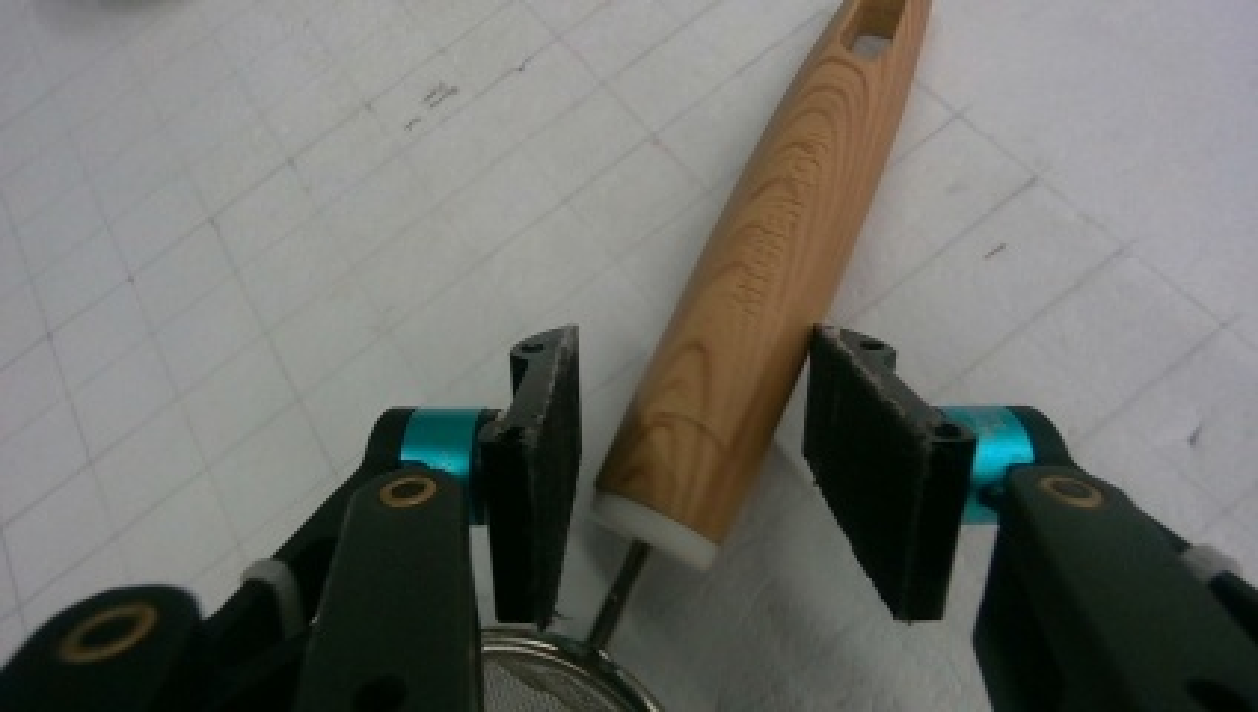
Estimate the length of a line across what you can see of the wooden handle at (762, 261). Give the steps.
True size: about 2.2 cm
Edges: (710, 238), (832, 292)
Size in the image = sqrt((832 - 710)^2 + (292 - 238)^2) = 133 px
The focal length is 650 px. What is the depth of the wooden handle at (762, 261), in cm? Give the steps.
Depth = focal length * true size / size in the image = 650 * 2.2 / 133 = 10.8 cm
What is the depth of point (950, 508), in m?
0.07
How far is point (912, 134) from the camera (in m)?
0.13
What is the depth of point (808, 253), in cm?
10.2
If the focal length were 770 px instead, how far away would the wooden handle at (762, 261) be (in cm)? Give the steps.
Depth = focal length * true size / size in the image = 770 * 2.2 / 133 = 12.7 cm
